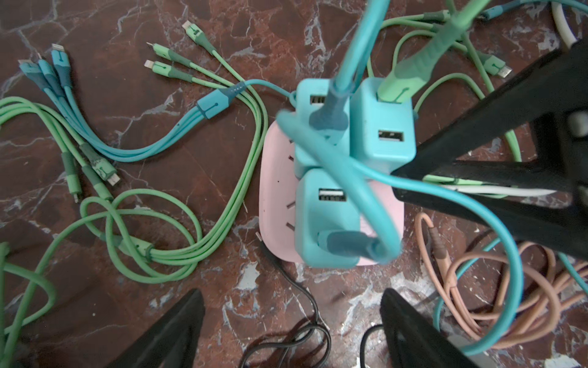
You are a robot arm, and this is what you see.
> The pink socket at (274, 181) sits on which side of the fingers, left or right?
Left, that's it.
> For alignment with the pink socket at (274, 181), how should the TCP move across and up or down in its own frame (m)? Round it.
The gripper should go 0.01 meters left and 0.03 meters up.
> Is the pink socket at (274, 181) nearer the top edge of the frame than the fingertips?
Yes.
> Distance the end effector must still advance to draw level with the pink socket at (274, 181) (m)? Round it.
Roughly 0.06 meters.
